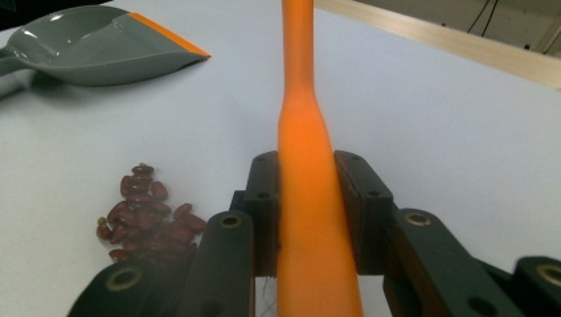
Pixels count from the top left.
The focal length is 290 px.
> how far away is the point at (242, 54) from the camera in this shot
About 30.5 cm
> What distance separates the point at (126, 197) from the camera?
About 18.5 cm
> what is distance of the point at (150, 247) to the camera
About 15.9 cm
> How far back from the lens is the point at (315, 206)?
About 8.5 cm
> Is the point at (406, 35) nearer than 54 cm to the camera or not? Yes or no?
Yes
